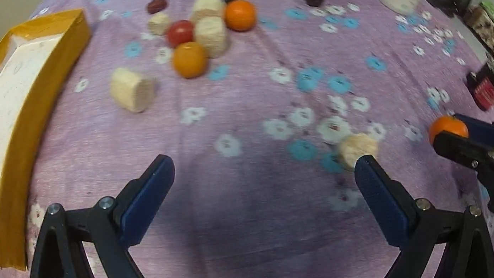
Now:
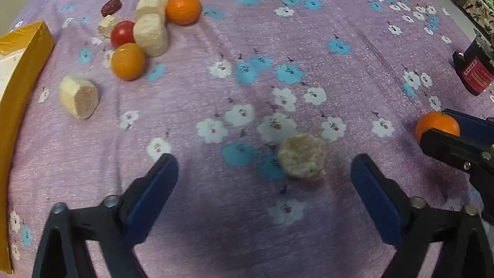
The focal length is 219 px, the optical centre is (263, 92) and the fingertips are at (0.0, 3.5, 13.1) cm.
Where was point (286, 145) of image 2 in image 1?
[347, 143]
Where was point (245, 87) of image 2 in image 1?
[305, 92]
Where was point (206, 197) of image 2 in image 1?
[276, 188]
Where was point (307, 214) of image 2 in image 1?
[361, 202]
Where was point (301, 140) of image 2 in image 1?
[359, 139]
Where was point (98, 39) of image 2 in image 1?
[149, 35]
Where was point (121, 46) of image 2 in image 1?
[184, 44]
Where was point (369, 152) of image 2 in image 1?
[403, 153]
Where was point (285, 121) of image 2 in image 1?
[341, 123]
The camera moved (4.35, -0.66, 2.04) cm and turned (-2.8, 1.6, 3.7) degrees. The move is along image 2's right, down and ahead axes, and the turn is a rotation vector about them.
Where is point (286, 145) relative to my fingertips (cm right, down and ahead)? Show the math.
Same point in image 1: (347, 143)
Lens distortion: too large to triangulate
Depth ≈ 12.8 cm
Right of the camera = (x - centre x) × depth / focal length = (286 - 263) × 12.8 / 219 = 1.3 cm
Down from the camera = (y - centre y) × depth / focal length = (145 - 92) × 12.8 / 219 = 3.1 cm
From the fingertips = (right, down, depth) - fingertips = (1.3, 3.1, 12.8) - (0.0, 3.5, 13.1) = (1.3, -0.4, -0.3) cm
Between the fingers? yes
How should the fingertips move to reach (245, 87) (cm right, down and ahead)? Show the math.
Same point in image 1: (305, 92)
Lens distortion: small
Corrected for the turn = (305, 92) rotated by (2.8, -1.6, -3.7) degrees = (298, 79)
Disparity in x = 298 - 245 = 53 px
Pixels from centre = 298 - 263 = 35 px
Depth = (focal length × move right - pixels from centre × move ahead) / disparity = (219 × 4.35 - 35 × 2.04) / 53 = (952.65 - 71.4) / 53 = 881.25 / 53 = 16.6 cm
Right of the camera = (x - centre x) × depth / focal length = (245 - 263) × 16.6 / 219 = -1.4 cm
Down from the camera = (y - centre y) × depth / focal length = (87 - 92) × 16.6 / 219 = -0.4 cm
From the fingertips = (right, down, depth) - fingertips = (-1.4, -0.4, 16.6) - (0.0, 3.5, 13.1) = (-1.4, -3.9, 3.5) cm
Between the fingers? no
